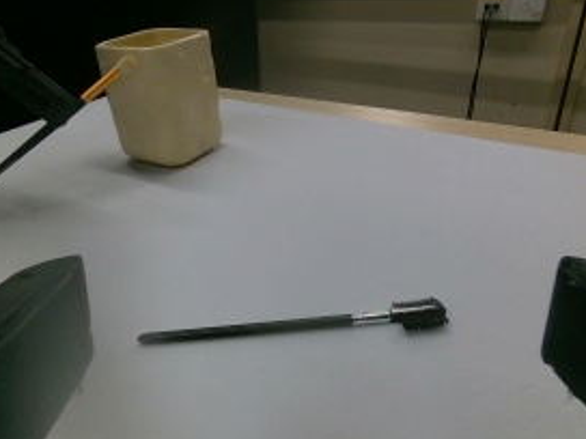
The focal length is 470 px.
> Tell me the width of the cup in the real world.
~0.101 meters
> how far away is the cup from the camera in this shot
~0.401 meters
> Distance of the black comb-headed brush from the lens?
~0.241 meters
